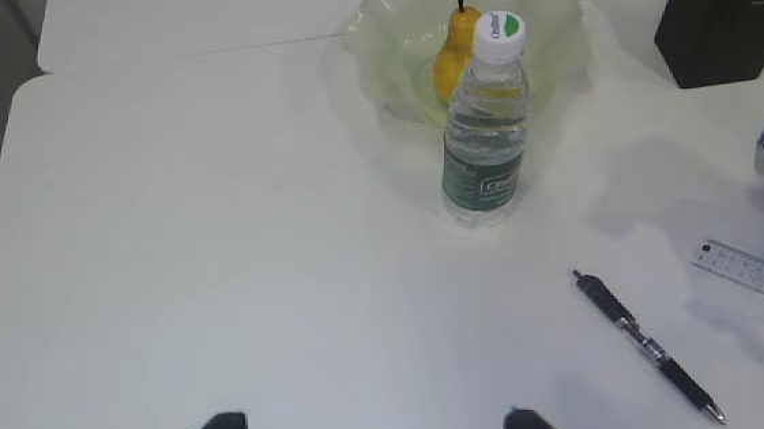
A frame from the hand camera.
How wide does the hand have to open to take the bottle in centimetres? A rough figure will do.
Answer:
6
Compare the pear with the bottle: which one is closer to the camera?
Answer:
bottle
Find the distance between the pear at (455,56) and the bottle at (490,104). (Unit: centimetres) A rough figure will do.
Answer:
15
